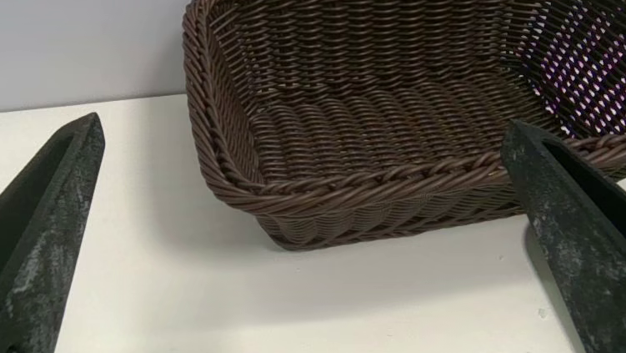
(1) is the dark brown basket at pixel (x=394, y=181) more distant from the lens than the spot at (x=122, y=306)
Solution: no
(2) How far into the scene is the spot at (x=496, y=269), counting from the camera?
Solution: 0.348m
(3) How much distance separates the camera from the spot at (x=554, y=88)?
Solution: 0.424m
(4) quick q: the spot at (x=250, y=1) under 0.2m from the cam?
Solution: no
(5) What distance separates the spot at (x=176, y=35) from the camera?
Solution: 0.415m
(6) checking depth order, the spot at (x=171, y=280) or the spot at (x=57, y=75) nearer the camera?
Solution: the spot at (x=171, y=280)
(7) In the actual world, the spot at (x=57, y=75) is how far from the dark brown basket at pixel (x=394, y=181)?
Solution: 0.311m
